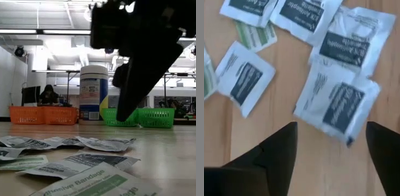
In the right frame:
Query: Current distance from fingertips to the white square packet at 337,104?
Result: 3.3 cm
